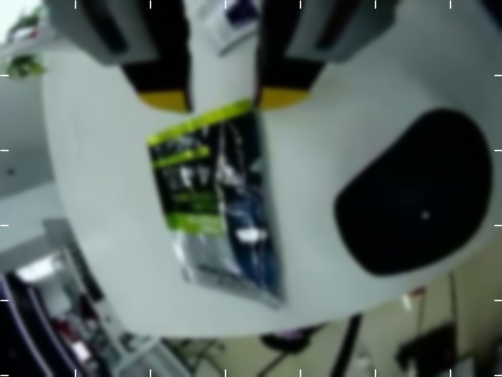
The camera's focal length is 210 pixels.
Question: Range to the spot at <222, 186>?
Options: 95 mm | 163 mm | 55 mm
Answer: 163 mm

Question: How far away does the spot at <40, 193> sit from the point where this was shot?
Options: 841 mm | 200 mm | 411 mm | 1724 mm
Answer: 1724 mm

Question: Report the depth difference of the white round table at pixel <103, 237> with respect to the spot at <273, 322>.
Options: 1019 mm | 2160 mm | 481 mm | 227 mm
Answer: 227 mm

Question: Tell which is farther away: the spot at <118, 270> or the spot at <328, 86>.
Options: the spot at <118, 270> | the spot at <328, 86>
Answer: the spot at <118, 270>

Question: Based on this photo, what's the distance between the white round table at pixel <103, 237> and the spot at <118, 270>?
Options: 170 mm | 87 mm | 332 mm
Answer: 87 mm

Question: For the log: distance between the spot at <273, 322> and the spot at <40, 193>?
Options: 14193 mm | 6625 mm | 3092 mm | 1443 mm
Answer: 3092 mm

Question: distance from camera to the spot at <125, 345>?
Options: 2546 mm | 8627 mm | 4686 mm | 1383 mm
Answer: 1383 mm

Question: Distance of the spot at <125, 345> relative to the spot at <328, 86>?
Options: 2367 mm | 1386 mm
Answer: 2367 mm

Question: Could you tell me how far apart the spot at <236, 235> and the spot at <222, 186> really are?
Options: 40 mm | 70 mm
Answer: 40 mm

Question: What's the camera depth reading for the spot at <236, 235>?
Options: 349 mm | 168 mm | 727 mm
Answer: 168 mm

